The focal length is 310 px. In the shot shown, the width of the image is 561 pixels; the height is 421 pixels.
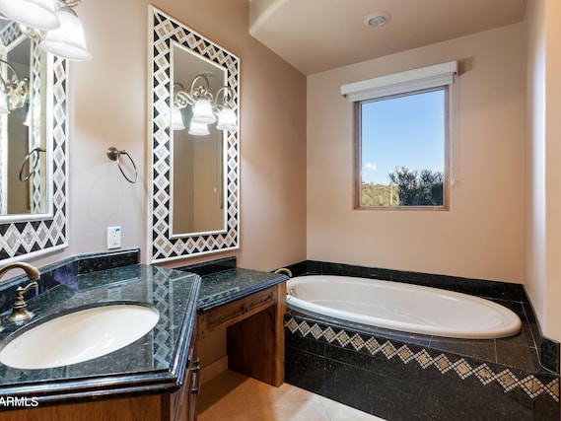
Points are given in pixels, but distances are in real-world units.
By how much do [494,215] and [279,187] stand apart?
1750mm

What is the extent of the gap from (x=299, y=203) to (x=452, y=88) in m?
1.66

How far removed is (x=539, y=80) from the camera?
5.02ft

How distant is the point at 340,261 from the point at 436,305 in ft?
3.08

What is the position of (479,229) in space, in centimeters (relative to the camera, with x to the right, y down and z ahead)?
(158, 15, 244)

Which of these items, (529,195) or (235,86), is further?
(235,86)

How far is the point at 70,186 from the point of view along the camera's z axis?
144cm

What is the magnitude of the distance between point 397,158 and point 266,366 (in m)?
2.07

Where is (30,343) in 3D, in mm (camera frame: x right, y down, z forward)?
(-701, 373, 871)

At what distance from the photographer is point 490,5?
2.07 metres

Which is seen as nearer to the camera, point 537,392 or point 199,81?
point 537,392

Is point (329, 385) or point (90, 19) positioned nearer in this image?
point (90, 19)

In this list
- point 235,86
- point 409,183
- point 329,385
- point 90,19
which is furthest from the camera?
point 409,183

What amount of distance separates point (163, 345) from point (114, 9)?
170 cm

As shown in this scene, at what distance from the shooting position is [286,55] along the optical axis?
9.23 feet

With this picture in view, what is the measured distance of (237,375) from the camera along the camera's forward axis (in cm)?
222

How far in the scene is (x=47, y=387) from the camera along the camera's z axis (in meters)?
0.59

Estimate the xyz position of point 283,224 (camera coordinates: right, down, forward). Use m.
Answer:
(0.03, 0.13, 2.91)

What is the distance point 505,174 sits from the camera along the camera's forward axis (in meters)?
2.33

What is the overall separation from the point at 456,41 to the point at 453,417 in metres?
2.65

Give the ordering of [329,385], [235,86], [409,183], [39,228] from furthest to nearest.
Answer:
[409,183] > [235,86] > [329,385] > [39,228]

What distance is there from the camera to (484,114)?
94.4 inches

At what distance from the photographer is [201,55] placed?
2063 millimetres
